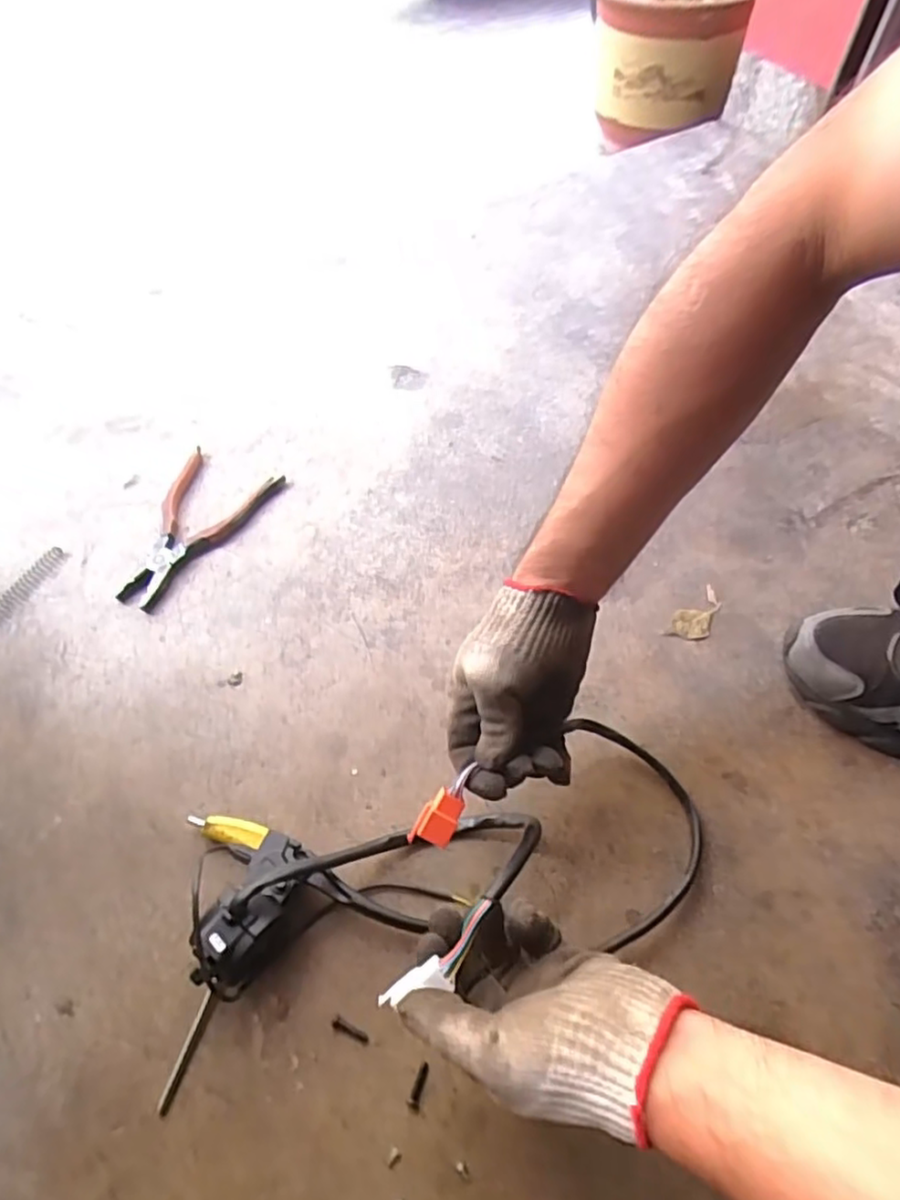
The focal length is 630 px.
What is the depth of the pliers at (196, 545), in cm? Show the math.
Edges: (139, 610), (283, 474)
Real span parallel to the image plane ≈ 19.8 cm
Span in the image = √((283 − 139)² + (610 − 474)²) = 198 px
Distance from the camera = focal length × real span ÷ span in the image = 630 × 19.8 ÷ 198 = 63.0 cm
